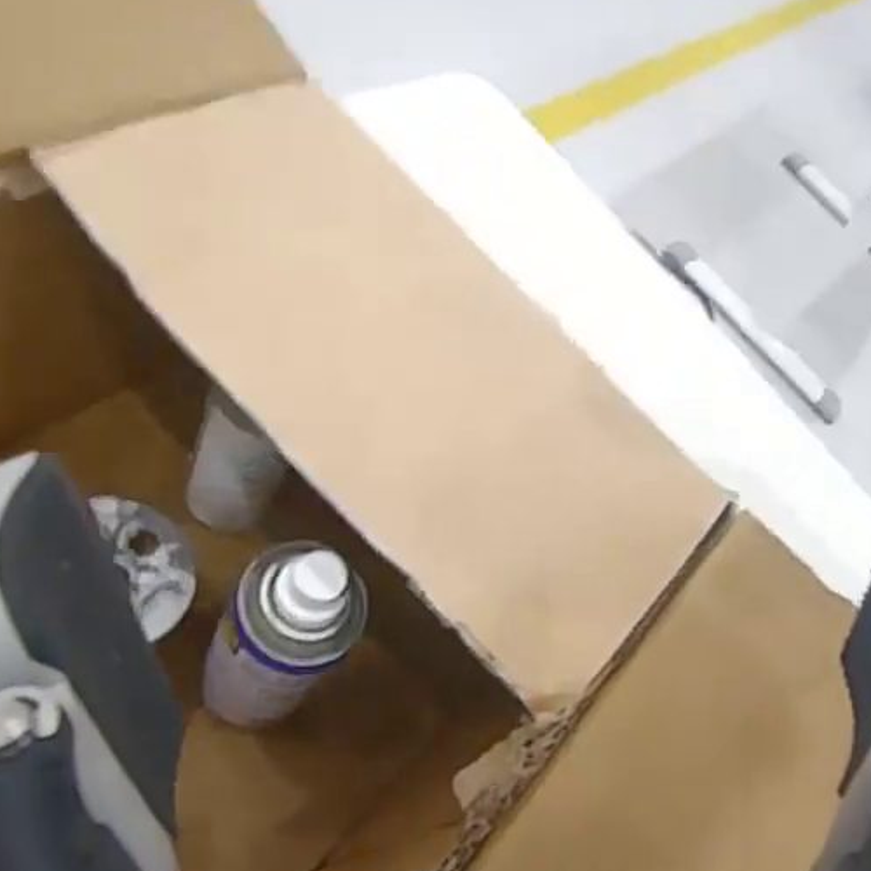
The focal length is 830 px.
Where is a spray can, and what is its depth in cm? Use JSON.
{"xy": [279, 647], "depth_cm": 27.3}
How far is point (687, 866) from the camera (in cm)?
21.8
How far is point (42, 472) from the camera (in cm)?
10.5
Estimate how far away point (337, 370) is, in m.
0.266
